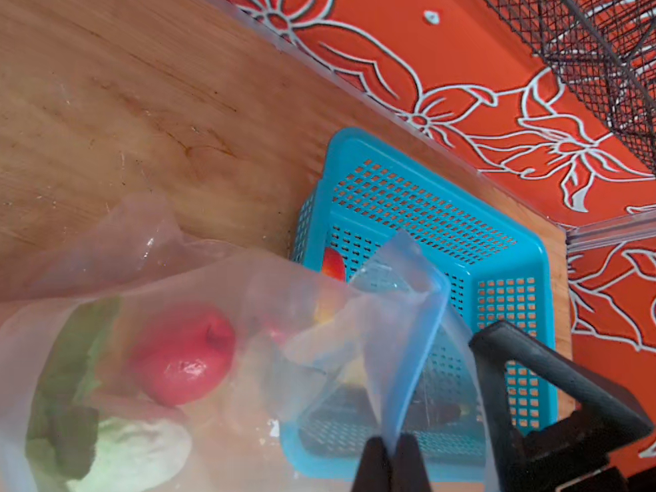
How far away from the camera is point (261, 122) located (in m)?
0.474

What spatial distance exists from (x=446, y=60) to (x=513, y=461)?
44.6cm

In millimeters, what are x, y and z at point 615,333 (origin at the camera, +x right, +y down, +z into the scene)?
(525, 149, 769)

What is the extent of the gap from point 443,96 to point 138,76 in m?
0.363

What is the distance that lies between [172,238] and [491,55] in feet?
1.283

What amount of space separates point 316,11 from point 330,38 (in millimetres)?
38

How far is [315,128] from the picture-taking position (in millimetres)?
513

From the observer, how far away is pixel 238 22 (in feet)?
1.588

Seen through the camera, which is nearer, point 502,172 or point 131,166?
point 131,166

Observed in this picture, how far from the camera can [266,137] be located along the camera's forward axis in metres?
0.475

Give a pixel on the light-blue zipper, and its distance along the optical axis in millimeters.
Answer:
(417, 366), 99 millimeters

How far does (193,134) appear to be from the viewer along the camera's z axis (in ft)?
1.412

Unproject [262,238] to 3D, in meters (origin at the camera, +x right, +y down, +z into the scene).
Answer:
(-0.060, -0.010, 0.454)

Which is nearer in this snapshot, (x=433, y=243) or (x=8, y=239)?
(x=8, y=239)

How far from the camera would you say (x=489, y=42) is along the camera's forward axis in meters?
0.476

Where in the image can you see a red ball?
(188,359)

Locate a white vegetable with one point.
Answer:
(131, 459)

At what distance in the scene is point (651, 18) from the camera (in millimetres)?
388

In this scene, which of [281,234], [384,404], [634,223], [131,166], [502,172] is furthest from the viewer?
[634,223]

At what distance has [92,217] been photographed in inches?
14.75
